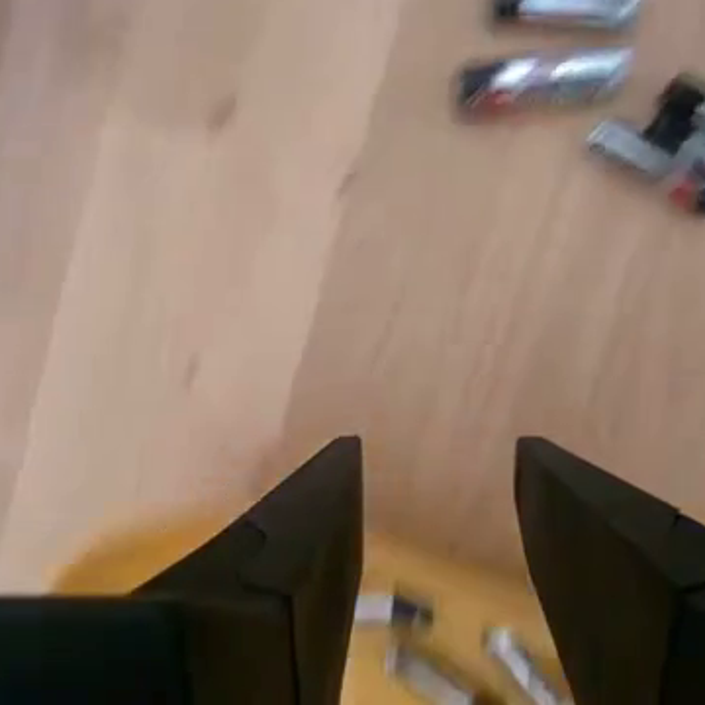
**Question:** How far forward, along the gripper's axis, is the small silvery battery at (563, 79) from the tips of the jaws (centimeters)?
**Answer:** approximately 10.9 centimeters

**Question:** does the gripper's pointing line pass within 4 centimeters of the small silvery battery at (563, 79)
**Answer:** no

